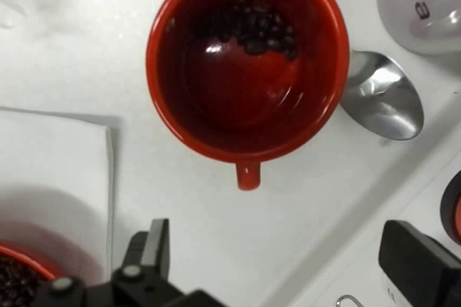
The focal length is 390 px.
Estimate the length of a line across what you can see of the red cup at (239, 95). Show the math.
Physical span: about 9.0 cm
Opposite edges: (151, 95), (340, 95)
Apparent span = 340 - 151 = 189 px
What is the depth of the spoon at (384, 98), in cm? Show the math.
Physical span: about 4.3 cm
Opposite edges: (377, 134), (393, 61)
Apparent span = sqrt((393 - 377)^2 + (134 - 61)^2) = 75 px
Depth = focal length * physical span / apparent span = 390 * 4.3 / 75 = 22.4 cm
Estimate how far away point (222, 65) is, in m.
0.244
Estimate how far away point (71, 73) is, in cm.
26.3
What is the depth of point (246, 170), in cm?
23.0
